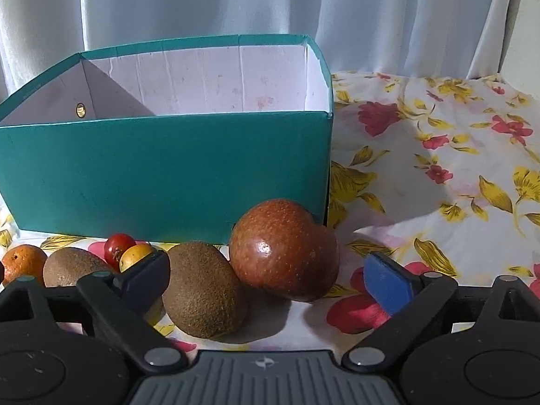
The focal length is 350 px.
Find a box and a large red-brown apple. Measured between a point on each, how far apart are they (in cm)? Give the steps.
Box: at (150, 141), depth: about 20.4 cm
Large red-brown apple: at (282, 253), depth: about 18.1 cm
Difference in the image plane: about 10.1 cm
Depth difference = 20.4 - 18.1 = 2.3 cm
Distance = sqrt(difference in the image plane^2 + depth difference^2) = sqrt(10.1^2 + 2.3^2) = 10.4 cm
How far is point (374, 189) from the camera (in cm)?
30.3
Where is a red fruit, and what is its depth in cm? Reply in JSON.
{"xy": [117, 243], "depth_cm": 22.9}
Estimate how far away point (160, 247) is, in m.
0.254
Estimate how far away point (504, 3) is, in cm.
45.5
